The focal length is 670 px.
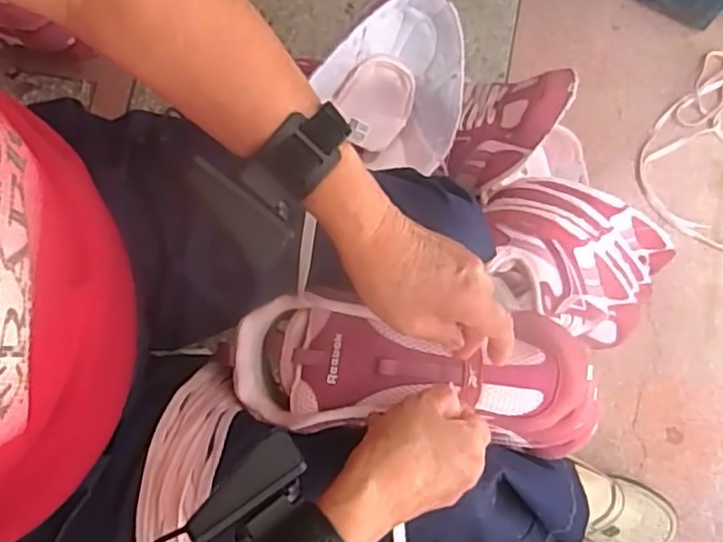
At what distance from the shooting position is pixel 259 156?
366 mm

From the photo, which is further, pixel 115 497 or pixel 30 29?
pixel 30 29

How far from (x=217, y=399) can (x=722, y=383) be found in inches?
28.61

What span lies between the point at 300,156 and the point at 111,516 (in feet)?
0.949

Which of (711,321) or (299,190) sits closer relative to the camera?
(299,190)

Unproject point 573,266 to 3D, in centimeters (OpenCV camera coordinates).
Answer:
(21.7, -0.5, 68.7)

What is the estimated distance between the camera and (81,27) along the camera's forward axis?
1.104 feet

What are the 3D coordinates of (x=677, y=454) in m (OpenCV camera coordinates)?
(0.425, 0.247, 0.898)

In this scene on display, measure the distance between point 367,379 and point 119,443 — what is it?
0.192m

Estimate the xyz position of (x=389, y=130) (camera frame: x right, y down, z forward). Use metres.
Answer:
(0.031, -0.156, 0.745)

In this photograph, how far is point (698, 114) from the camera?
0.985m

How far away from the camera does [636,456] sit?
89.2 centimetres

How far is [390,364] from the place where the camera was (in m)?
0.453

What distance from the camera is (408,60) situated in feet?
2.163

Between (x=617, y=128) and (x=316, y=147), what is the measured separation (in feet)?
2.438

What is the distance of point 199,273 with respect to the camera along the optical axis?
19.16 inches

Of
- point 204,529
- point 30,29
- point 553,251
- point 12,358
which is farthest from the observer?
point 30,29

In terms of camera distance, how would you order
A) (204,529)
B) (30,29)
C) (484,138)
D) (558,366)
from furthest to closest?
(30,29), (484,138), (558,366), (204,529)

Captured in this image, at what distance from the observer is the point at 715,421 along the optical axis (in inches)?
35.62

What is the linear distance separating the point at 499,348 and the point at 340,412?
11.6cm

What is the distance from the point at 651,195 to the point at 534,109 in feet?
1.161

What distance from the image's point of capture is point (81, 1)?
325mm

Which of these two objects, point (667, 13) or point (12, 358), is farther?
point (667, 13)
